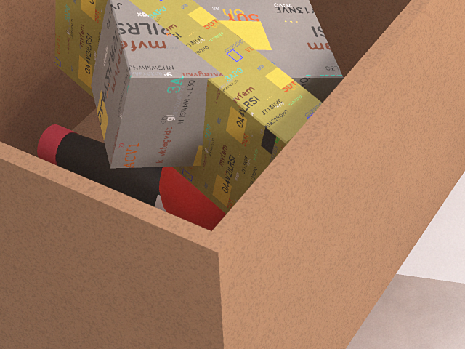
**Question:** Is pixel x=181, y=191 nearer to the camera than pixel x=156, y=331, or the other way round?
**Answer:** pixel x=156, y=331

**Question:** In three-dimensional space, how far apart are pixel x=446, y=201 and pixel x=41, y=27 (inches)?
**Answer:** 12.8

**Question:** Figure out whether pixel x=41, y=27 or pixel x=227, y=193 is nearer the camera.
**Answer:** pixel x=227, y=193

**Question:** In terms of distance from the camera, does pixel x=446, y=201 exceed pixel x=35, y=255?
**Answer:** yes

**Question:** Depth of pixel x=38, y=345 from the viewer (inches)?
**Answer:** 24.6

